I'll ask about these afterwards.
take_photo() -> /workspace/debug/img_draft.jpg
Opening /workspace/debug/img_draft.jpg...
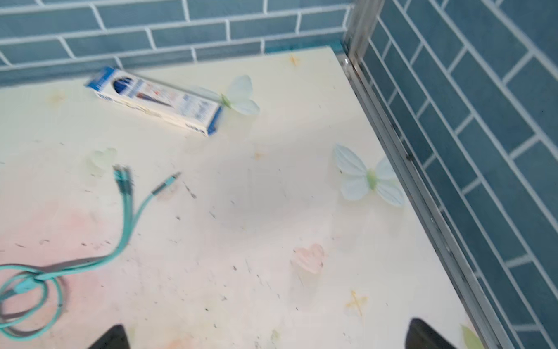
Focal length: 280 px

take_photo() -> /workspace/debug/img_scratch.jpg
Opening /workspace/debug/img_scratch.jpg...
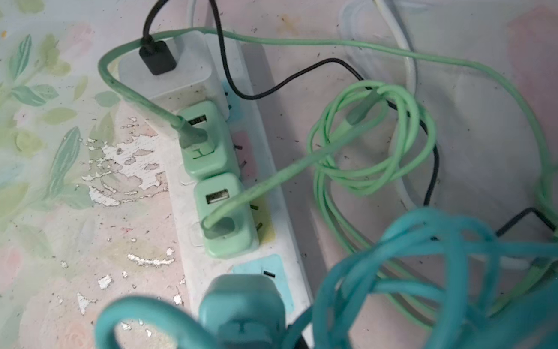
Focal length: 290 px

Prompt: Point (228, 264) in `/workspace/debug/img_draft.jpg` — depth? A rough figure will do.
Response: 32 cm

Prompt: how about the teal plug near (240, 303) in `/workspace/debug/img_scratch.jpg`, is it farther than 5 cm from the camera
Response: yes

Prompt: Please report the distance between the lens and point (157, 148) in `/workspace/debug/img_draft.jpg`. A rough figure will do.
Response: 38 cm

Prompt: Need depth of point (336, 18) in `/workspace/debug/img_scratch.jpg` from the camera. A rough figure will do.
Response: 26 cm

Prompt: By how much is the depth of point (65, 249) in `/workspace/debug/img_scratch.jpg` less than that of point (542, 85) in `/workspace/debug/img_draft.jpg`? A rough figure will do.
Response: 5 cm

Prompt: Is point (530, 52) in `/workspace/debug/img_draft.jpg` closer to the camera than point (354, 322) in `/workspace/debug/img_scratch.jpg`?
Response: no

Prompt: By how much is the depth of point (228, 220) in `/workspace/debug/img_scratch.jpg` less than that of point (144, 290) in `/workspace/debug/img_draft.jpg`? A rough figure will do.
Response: 15 cm

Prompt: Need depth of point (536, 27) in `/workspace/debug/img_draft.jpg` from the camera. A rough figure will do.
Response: 27 cm

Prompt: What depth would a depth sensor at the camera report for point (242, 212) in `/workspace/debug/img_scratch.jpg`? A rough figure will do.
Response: 15 cm

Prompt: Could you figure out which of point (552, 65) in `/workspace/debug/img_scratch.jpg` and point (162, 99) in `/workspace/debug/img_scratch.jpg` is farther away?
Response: point (552, 65) in `/workspace/debug/img_scratch.jpg`

